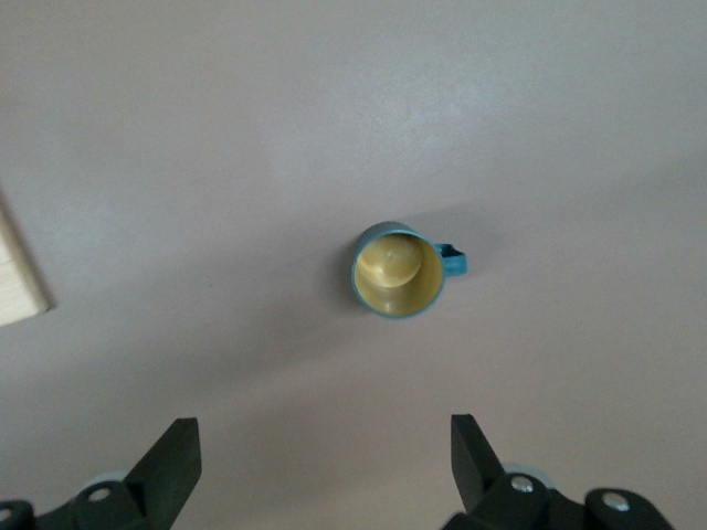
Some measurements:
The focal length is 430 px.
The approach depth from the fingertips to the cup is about 0.32 m.
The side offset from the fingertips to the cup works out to 0.06 m right.
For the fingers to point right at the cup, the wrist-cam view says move up.
